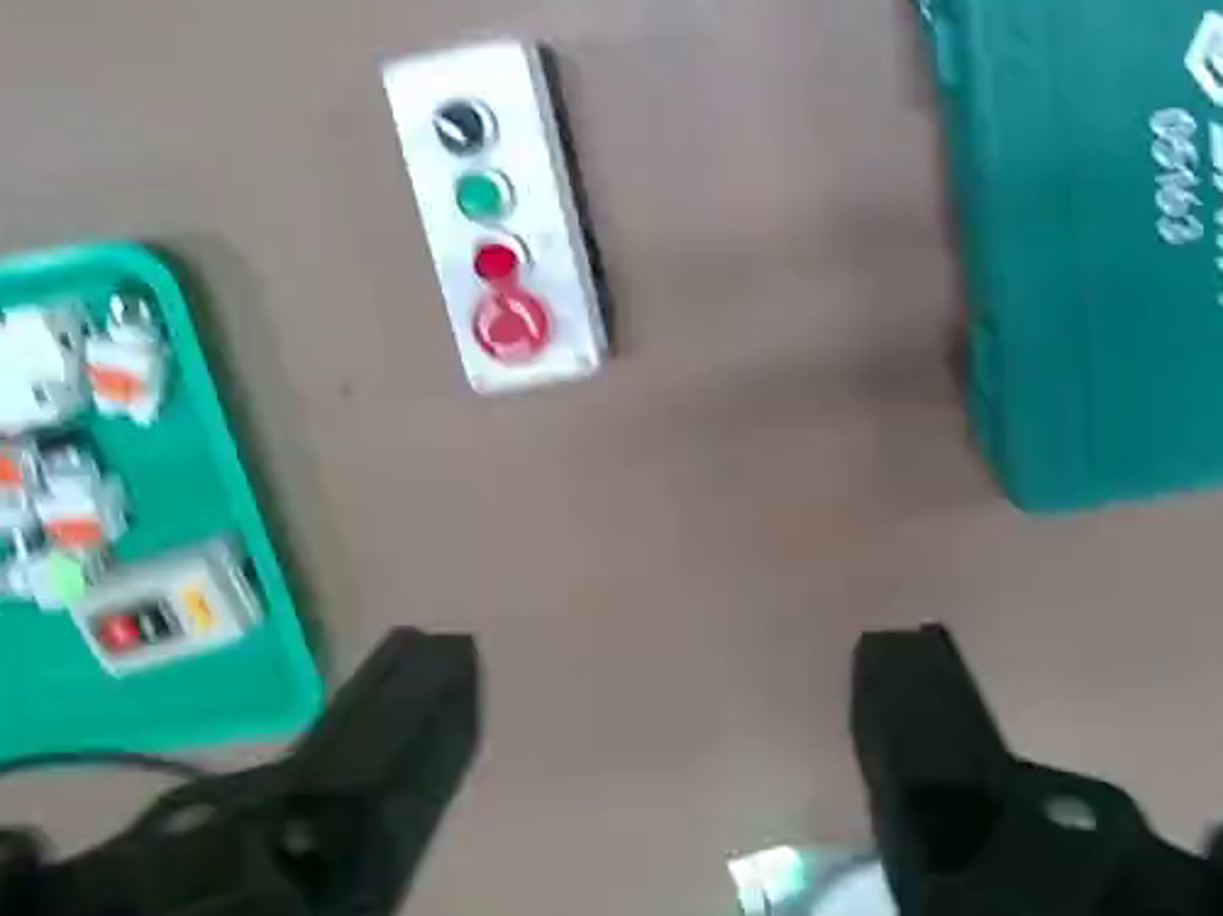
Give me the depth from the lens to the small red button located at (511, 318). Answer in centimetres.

around 47.2 centimetres

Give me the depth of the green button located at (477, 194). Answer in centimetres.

around 46.0 centimetres

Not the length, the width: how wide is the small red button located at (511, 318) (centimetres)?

around 3.8 centimetres

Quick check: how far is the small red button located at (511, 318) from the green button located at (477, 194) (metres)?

around 0.063 metres

